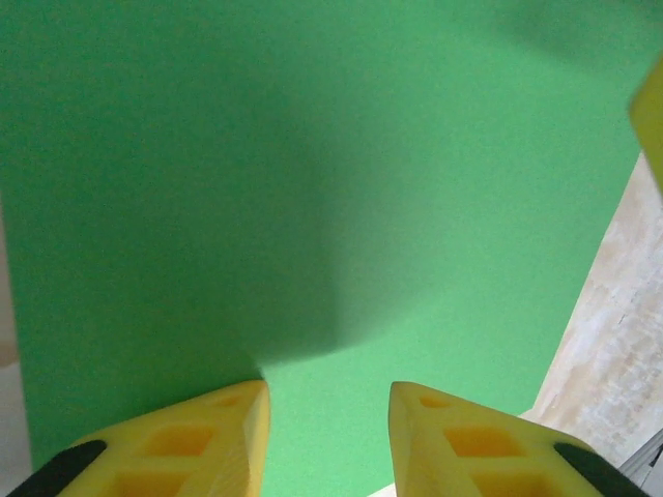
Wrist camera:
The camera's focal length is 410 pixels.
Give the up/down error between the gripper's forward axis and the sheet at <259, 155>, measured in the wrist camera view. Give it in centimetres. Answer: 5.6 up
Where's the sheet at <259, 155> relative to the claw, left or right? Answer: left
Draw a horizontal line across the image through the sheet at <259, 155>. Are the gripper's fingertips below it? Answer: yes
